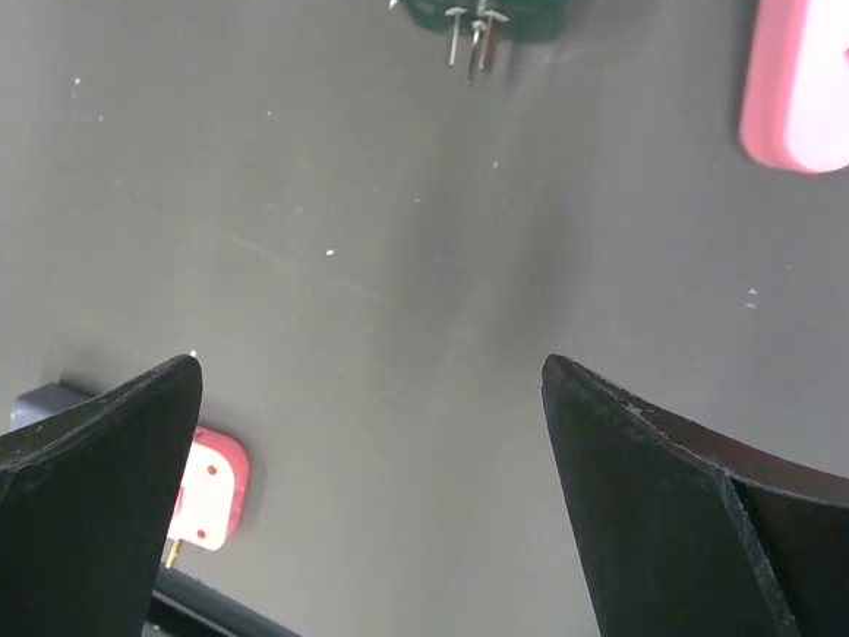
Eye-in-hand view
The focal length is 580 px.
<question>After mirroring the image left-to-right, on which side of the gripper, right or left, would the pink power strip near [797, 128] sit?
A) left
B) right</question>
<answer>A) left</answer>
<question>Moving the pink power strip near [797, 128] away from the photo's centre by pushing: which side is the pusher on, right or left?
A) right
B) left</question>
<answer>B) left</answer>
